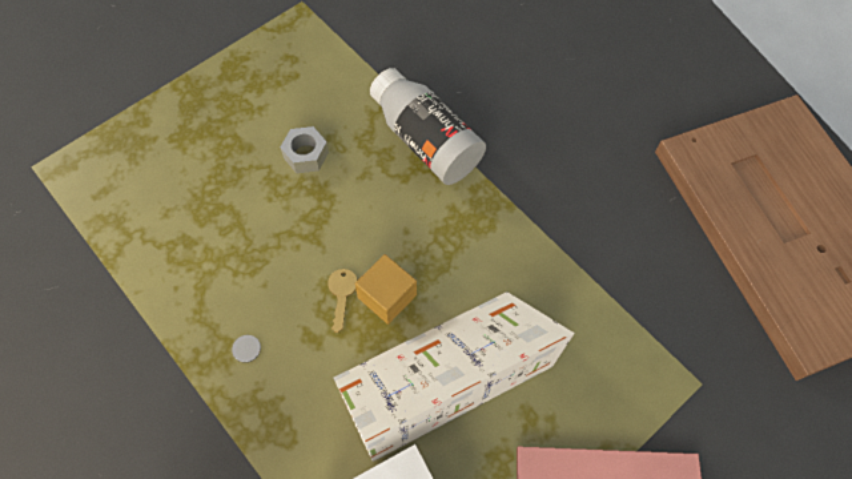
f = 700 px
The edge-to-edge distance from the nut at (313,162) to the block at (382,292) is 10.4 cm.
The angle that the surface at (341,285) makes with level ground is 0 degrees.
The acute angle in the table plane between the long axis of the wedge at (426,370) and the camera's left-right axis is 27 degrees.
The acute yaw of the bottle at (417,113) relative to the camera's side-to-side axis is 50 degrees.
